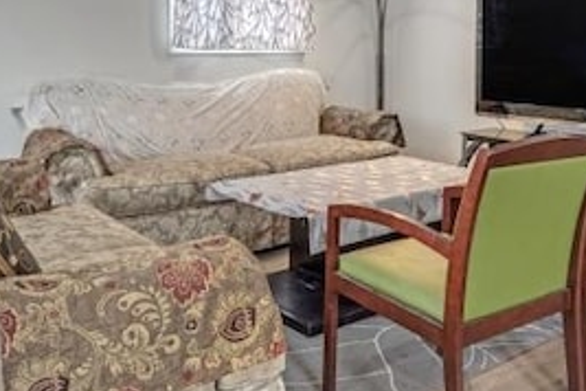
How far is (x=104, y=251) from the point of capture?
230 centimetres

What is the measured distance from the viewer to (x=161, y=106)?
4.21 m

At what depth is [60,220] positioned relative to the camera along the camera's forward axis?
271 centimetres

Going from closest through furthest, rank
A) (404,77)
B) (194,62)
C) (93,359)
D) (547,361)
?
(93,359), (547,361), (194,62), (404,77)

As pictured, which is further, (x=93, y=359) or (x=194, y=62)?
(x=194, y=62)

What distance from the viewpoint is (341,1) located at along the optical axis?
17.1ft

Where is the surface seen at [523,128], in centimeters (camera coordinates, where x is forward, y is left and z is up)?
(461, -155, 46)

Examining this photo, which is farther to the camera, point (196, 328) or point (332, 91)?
point (332, 91)

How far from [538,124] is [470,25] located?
0.92m

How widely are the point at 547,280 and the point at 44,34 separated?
125 inches

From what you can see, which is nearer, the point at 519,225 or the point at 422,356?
the point at 519,225

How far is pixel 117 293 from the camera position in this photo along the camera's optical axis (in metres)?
1.48

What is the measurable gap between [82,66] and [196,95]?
0.71 m

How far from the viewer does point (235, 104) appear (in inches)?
177

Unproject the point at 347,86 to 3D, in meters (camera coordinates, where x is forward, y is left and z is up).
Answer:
(5.40, -0.43, 0.87)

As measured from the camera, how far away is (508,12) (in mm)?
4313

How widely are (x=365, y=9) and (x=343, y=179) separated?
263cm

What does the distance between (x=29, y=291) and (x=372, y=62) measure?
4.45 metres

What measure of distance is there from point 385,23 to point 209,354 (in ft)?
14.2

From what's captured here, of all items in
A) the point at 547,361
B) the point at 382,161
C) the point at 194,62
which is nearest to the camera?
the point at 547,361

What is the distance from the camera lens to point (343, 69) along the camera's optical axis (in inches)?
210

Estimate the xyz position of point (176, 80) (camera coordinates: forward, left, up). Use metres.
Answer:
(4.53, 0.76, 0.77)

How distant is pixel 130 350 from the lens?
1.48m
